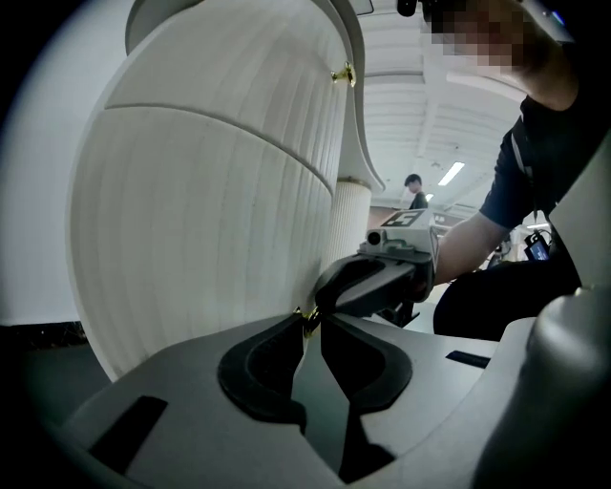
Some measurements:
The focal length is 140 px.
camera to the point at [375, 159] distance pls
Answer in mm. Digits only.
2922
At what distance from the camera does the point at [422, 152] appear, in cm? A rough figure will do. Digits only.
205
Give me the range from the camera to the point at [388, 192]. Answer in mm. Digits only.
4456
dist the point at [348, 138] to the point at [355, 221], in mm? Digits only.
409
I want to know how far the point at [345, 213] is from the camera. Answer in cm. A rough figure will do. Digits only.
70
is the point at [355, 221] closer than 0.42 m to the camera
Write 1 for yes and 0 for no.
0
